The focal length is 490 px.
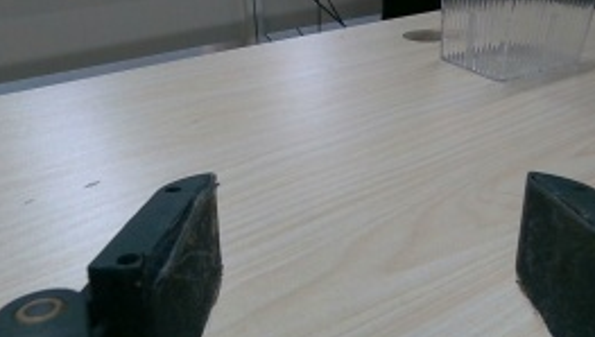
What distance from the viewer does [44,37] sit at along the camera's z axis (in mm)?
1382

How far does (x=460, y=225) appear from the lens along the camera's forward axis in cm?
23.4

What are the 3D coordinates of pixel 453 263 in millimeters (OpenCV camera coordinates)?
(68, 41, 210)

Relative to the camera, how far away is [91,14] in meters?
1.416

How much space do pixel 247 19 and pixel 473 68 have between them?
1359 mm

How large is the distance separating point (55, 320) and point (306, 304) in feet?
0.460

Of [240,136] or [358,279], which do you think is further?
[240,136]

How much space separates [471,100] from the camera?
0.363 m

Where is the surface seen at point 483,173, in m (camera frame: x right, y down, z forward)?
(0.106, 0.003, 0.273)

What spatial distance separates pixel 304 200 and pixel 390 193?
0.151 ft

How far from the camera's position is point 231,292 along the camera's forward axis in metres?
0.204

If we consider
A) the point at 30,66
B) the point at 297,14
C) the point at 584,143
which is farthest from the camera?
the point at 297,14

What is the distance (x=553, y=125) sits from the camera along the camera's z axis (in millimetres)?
319

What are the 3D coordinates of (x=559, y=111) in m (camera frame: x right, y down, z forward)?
(0.187, -0.040, 0.337)

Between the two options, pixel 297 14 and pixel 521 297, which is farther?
pixel 297 14

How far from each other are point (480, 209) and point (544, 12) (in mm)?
213

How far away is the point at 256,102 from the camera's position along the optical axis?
37.7cm

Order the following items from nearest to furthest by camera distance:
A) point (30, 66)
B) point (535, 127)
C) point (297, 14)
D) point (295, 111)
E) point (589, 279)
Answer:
point (589, 279), point (535, 127), point (295, 111), point (30, 66), point (297, 14)

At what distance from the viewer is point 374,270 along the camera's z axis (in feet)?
0.687

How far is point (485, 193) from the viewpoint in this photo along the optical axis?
25.5 cm

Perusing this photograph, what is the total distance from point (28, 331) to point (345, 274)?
0.518 feet

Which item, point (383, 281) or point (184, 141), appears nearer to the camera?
point (383, 281)

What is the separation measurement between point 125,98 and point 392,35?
11.24 inches
